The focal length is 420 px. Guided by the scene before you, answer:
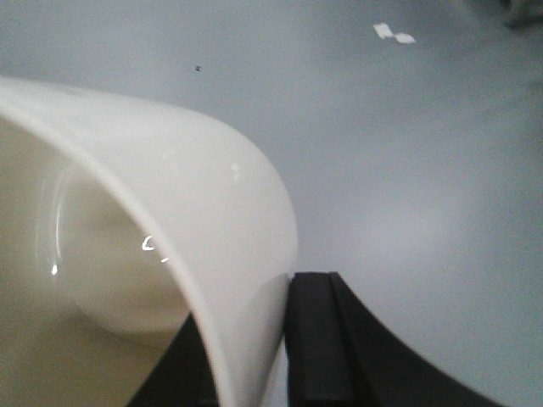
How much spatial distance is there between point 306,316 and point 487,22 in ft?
5.851

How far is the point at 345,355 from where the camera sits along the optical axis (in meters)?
0.084

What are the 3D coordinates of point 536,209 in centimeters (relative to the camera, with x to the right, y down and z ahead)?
(73.4, 5.4, 117.1)

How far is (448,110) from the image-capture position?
136.6 cm

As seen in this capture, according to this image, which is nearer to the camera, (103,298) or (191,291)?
(191,291)

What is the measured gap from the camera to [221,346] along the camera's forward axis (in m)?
0.073

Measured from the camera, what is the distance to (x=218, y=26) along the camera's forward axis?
1669 millimetres

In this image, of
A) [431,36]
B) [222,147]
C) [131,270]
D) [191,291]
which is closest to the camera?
[191,291]

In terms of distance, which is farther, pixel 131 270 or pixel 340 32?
pixel 340 32

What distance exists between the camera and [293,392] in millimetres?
79

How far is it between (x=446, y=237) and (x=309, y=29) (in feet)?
3.098

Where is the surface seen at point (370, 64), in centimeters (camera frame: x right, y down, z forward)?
(35.3, -44.4, 149.8)

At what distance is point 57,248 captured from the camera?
16.4 cm

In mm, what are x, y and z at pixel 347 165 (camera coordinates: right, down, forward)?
(234, -73, 1287)

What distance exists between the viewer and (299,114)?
55.30 inches

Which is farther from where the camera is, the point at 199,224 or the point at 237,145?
the point at 237,145

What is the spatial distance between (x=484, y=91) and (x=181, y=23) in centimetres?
116.0

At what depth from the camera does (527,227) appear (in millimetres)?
1145

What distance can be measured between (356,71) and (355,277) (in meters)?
0.756

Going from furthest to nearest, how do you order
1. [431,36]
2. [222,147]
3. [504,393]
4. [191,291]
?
[431,36]
[504,393]
[222,147]
[191,291]

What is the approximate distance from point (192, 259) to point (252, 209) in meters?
0.037

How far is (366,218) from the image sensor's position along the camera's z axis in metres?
1.193

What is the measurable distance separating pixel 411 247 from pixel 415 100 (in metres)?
0.530
